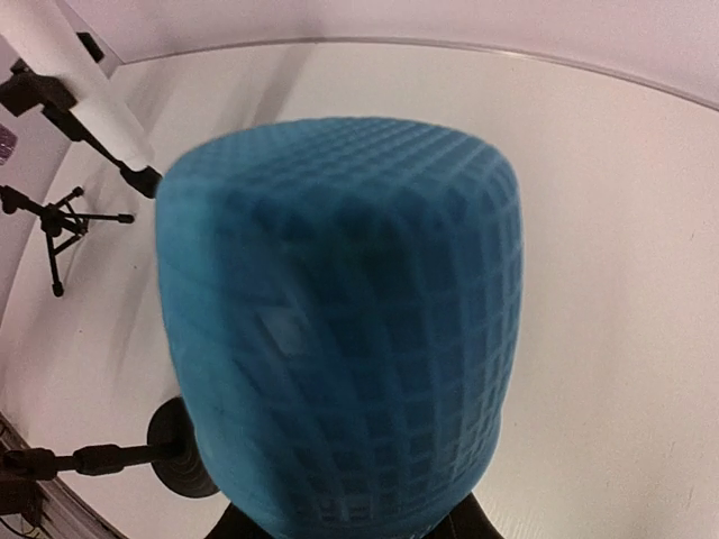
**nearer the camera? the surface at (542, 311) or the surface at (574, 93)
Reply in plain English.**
Of the surface at (574, 93) and the surface at (542, 311), the one nearer the lens is the surface at (542, 311).

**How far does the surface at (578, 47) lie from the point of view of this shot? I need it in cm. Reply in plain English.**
Along the camera's viewing axis, the surface at (578, 47) is 37.8 cm out.

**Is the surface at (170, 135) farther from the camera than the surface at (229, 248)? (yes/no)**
yes

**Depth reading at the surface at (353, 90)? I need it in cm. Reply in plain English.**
The camera is separated from the surface at (353, 90) by 43.8 cm.

